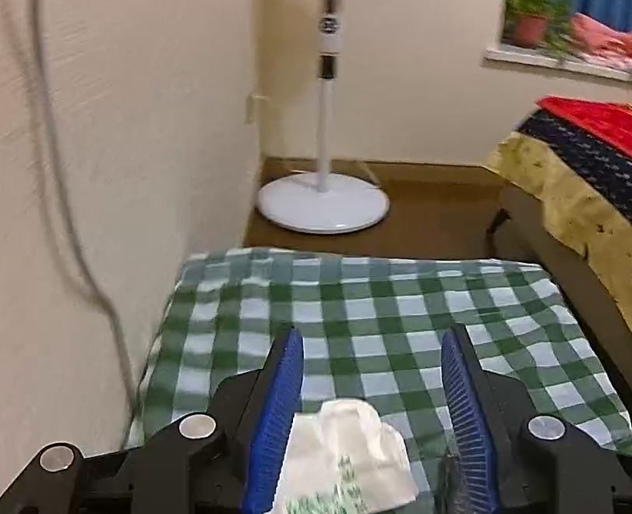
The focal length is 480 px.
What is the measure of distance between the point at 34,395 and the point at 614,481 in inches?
11.53

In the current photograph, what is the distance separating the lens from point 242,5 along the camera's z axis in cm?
97.9

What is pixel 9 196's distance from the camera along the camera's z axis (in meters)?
0.226

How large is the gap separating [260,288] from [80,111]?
31.4 cm

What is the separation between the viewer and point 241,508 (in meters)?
0.069

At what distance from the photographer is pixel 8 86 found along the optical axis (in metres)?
0.209

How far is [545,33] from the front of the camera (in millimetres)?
1596

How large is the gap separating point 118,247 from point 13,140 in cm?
17.8

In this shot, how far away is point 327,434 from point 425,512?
0.099 m

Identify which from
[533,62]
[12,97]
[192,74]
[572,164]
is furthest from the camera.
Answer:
[533,62]

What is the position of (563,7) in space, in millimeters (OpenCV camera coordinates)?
(994, -1018, 1584)

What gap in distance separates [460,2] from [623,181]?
0.933 meters

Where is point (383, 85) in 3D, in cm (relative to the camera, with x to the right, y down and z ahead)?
(21.3, -55.5, 147.7)

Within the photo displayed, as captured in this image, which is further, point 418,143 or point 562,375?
point 418,143

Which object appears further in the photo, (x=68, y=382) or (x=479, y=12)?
(x=479, y=12)

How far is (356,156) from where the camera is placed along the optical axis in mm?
1604

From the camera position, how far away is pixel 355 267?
0.598 metres

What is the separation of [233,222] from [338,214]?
1.251 feet

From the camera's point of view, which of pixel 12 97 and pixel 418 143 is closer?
pixel 12 97

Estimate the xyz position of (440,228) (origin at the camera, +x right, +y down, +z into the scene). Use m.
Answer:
(0.373, -0.085, 1.409)

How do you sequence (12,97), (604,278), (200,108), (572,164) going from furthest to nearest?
(572,164) > (604,278) > (200,108) > (12,97)

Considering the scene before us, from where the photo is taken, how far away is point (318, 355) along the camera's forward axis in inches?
19.26

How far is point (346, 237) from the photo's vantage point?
134.5 cm
